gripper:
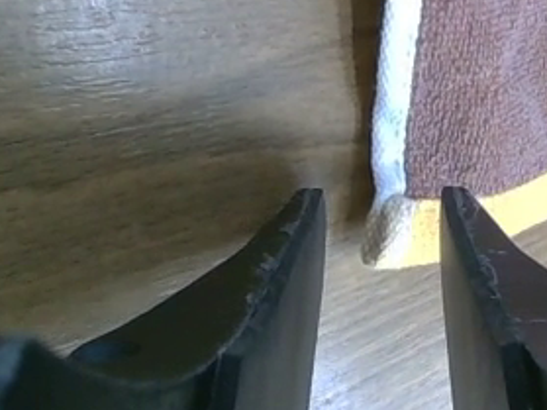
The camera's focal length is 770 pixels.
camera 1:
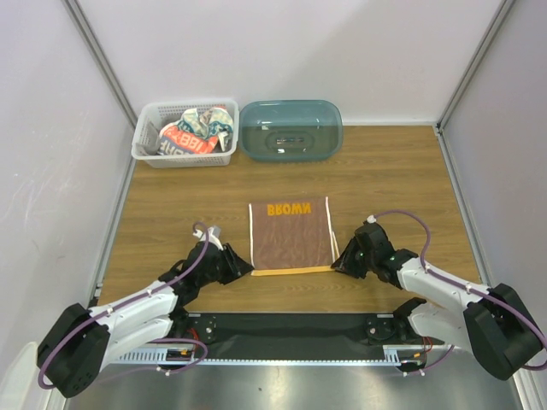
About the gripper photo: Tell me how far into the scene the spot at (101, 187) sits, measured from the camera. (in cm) ~12.8 centimetres
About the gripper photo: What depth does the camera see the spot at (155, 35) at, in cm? ~12.4 centimetres
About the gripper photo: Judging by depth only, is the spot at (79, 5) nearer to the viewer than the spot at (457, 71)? yep
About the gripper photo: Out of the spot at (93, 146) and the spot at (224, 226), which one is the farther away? the spot at (224, 226)
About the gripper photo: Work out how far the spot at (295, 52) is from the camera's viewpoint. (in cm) ~14.1 centimetres
